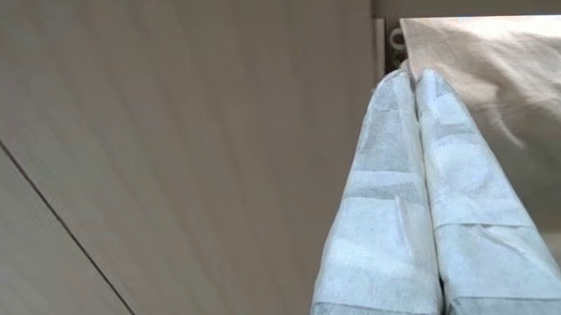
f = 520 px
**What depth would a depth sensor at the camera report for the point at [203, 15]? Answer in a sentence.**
The camera is 44.6 centimetres from the point at [203, 15].

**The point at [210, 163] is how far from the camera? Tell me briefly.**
About 59.0 centimetres from the camera.

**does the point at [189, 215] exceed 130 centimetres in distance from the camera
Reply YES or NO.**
NO

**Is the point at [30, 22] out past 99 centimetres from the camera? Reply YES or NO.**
NO

